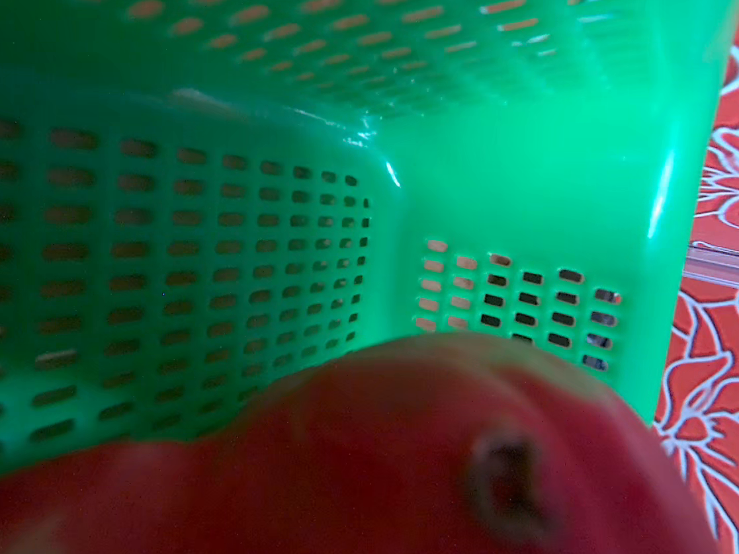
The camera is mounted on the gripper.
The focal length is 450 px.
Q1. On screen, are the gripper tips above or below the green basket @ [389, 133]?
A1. below

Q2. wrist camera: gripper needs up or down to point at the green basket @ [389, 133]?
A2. up

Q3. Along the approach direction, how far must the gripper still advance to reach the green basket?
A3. 0.097 m

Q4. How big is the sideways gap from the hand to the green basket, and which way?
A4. right 0.004 m

